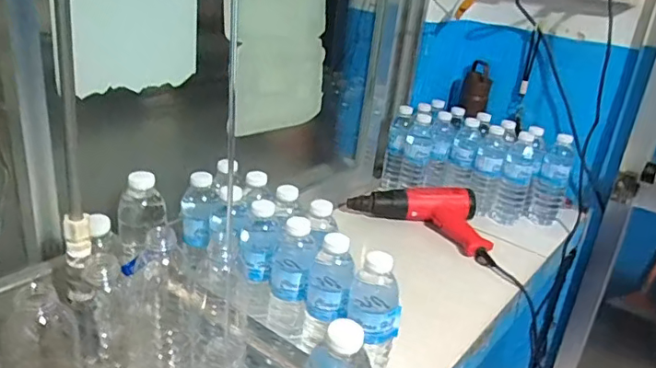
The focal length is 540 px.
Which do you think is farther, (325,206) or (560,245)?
(560,245)

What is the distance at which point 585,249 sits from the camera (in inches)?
51.02

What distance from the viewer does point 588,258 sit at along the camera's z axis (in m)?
1.327

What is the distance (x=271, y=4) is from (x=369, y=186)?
0.508 meters

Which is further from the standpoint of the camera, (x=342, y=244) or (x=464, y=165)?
(x=464, y=165)

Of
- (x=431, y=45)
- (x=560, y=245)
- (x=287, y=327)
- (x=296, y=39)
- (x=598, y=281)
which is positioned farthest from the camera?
(x=598, y=281)

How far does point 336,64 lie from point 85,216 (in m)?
0.938

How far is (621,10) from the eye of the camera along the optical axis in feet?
3.633

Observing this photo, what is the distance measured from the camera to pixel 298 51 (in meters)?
0.985

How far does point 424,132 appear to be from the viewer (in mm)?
1199

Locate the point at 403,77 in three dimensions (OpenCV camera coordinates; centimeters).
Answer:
(18.7, -26.5, 133.6)

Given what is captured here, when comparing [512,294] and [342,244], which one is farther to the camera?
[512,294]

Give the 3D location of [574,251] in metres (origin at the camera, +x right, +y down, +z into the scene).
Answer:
(0.587, 0.161, 1.275)

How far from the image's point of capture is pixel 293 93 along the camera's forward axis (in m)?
0.993

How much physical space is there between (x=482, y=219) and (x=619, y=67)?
0.429m

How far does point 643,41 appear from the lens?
1185 mm

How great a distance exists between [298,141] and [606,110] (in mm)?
701

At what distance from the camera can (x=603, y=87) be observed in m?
1.147

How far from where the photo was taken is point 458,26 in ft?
4.231

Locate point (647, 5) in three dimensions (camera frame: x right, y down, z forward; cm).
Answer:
(65.2, -36.4, 109.4)

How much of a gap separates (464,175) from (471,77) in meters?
0.275

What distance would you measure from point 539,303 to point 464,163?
37.1 cm

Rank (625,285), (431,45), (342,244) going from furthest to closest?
(625,285)
(431,45)
(342,244)
